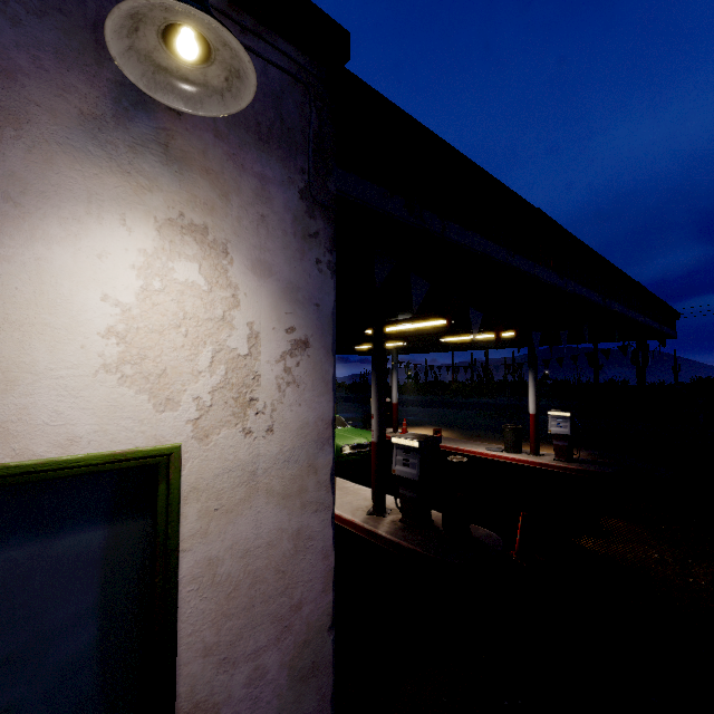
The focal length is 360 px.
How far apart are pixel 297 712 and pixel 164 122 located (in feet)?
10.2

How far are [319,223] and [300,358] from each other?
33.2 inches

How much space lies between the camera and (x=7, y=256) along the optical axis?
127 centimetres

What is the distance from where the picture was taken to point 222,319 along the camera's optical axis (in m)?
1.77

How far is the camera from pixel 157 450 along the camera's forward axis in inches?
60.7

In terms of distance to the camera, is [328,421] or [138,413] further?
[328,421]

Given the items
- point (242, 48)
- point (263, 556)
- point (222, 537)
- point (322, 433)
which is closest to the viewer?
point (242, 48)

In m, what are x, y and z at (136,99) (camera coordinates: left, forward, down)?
(0.96, 1.56, -1.13)

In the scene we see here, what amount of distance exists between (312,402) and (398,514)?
5.54 metres

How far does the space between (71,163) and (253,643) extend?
91.8 inches

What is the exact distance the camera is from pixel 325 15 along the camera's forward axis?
2.18 meters

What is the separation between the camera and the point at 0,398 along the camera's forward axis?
1249 mm

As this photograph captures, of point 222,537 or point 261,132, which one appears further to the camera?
point 261,132

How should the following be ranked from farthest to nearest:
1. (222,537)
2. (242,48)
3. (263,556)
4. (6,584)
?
1. (263,556)
2. (222,537)
3. (6,584)
4. (242,48)

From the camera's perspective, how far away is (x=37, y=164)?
1338 millimetres

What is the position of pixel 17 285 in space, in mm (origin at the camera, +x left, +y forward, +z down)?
(1227, 1289, -260)

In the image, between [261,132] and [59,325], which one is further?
[261,132]

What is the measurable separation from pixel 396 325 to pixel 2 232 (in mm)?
8551

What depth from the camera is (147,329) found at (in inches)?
61.3

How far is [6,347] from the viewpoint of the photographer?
1.26 metres

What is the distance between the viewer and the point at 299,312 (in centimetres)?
207

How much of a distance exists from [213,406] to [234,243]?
830mm

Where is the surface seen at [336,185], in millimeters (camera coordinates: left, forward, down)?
(132, 2291, -1099)
